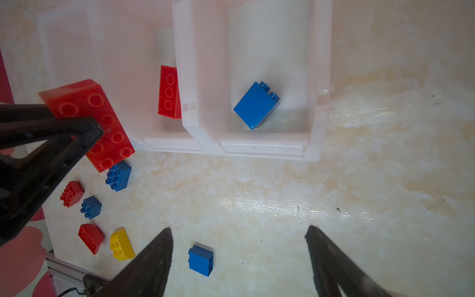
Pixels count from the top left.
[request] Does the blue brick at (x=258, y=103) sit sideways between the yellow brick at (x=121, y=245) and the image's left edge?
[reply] No
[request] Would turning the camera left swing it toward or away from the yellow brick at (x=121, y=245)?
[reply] Toward
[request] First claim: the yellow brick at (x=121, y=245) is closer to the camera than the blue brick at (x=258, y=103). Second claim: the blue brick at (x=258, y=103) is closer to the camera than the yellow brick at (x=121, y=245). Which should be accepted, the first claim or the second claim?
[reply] The second claim
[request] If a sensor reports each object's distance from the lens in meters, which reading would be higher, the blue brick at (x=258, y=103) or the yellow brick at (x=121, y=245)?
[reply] The yellow brick
